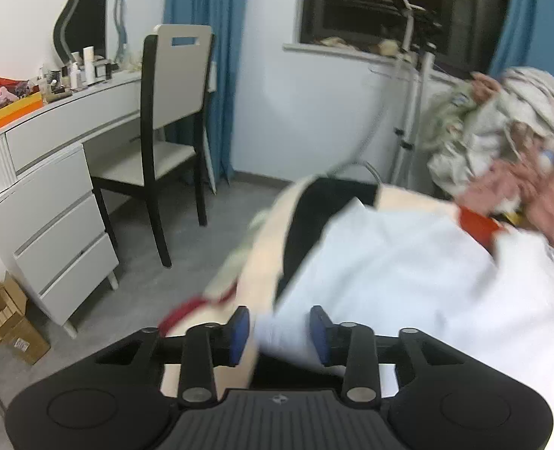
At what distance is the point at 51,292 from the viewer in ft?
2.205

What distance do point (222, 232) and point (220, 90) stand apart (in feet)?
2.439

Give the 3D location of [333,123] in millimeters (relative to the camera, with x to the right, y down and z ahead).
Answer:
(272, -495, 1277)

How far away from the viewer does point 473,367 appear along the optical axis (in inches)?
2.36

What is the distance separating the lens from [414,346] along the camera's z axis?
7.4 centimetres

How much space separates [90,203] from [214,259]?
55.4 cm

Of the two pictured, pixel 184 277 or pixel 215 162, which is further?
pixel 215 162

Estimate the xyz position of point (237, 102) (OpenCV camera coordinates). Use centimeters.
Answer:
(-21.3, -65.8, 139.8)

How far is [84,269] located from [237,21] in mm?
1282

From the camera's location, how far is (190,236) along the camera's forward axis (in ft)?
4.111

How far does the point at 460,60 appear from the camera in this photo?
978 millimetres

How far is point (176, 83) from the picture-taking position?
82.0 cm

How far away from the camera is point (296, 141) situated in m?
1.398

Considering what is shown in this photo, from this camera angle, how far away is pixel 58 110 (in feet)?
1.825

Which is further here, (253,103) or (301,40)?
(253,103)

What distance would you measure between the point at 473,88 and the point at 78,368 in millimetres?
1167

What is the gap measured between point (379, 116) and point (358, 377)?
126.7cm

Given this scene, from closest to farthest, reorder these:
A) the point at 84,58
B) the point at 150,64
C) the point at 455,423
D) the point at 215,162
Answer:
1. the point at 455,423
2. the point at 150,64
3. the point at 84,58
4. the point at 215,162

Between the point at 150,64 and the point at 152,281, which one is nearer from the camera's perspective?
the point at 150,64

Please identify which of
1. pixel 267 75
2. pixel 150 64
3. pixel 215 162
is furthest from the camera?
pixel 215 162

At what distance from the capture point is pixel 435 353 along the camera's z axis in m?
0.073

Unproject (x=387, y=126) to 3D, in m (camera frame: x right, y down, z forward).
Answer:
(0.480, -0.437, 1.109)

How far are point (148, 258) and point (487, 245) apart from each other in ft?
3.894
